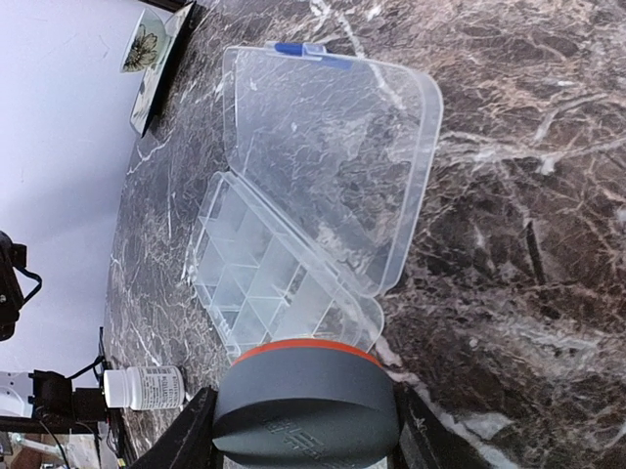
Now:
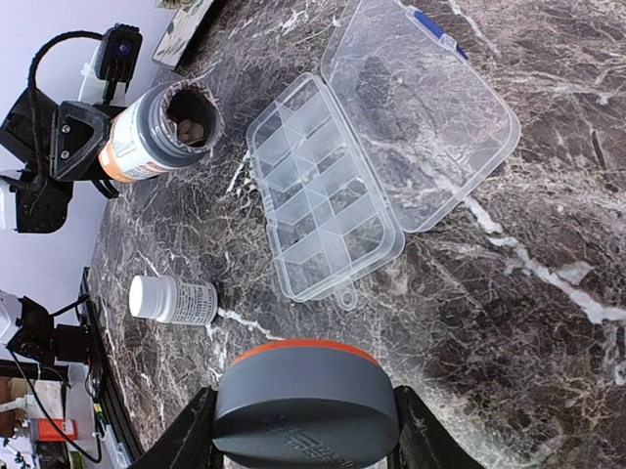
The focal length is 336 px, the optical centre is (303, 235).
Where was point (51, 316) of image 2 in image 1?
[68, 379]
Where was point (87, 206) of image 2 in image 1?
[92, 269]
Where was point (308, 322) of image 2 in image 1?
hidden
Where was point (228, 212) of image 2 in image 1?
[183, 300]
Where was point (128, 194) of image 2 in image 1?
[122, 263]
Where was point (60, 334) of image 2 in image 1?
[78, 399]
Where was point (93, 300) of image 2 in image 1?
[109, 360]
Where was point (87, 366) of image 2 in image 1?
[107, 425]
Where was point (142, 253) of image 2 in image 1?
[134, 325]
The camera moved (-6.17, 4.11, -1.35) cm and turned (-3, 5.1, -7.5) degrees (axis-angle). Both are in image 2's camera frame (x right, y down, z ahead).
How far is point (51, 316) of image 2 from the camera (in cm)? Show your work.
Same point in image 1: (68, 379)
Lens distortion: too large to triangulate
Depth ≈ 42.7 cm
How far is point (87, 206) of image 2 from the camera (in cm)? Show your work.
Same point in image 1: (92, 269)
Lens distortion: too large to triangulate
Depth ≈ 57.8 cm
